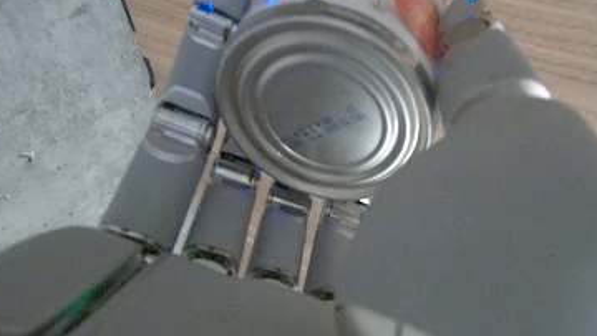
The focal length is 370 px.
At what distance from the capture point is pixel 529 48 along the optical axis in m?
0.201

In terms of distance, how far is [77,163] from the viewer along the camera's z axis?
0.394 meters

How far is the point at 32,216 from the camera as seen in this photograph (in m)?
0.372

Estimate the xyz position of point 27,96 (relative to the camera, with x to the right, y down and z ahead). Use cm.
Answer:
(-22.3, -5.3, 33.8)

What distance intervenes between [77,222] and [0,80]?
0.150 m

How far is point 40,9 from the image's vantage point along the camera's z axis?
327 mm

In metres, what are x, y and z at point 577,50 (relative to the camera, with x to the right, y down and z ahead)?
(0.153, -0.059, 0.188)

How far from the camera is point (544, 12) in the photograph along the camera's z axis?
188 millimetres

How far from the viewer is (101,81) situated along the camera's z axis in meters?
0.390

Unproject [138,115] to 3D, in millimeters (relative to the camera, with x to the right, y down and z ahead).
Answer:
(-175, -53, 436)

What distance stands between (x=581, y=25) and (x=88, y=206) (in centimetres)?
45.3

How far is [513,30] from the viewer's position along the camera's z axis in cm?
20.0

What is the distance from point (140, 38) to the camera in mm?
399

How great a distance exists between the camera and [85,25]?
35.9 centimetres

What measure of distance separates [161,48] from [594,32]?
1.177 feet
